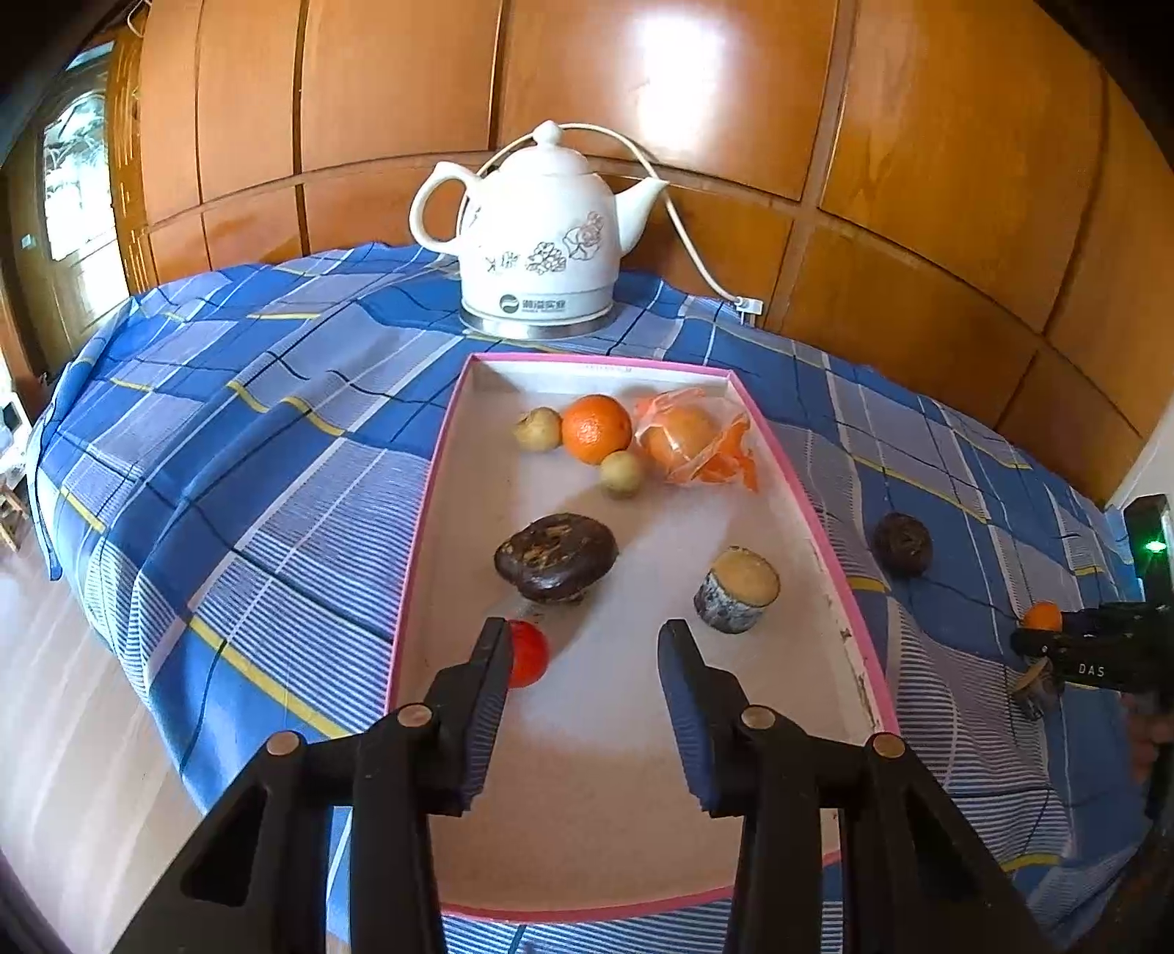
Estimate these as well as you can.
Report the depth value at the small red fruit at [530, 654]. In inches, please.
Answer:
Approximately 6.1 in.
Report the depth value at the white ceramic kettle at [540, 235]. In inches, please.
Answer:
Approximately 12.3 in.
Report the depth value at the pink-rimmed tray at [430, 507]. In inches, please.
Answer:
Approximately 7.8 in.
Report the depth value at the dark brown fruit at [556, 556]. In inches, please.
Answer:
Approximately 6.9 in.
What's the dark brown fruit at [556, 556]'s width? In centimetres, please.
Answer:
Approximately 4.4 cm.
